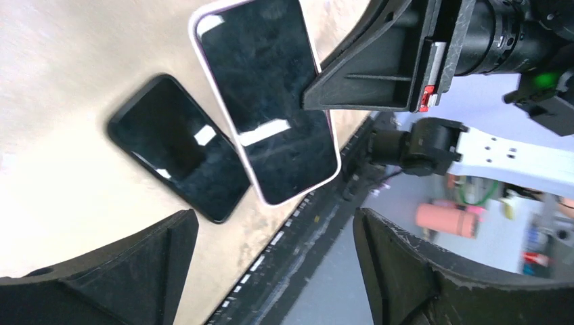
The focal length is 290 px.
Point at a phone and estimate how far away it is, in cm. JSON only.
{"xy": [254, 47], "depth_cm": 18.0}
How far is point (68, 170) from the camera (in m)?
0.214
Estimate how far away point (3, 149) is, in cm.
18.7
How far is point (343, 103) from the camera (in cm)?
21.4
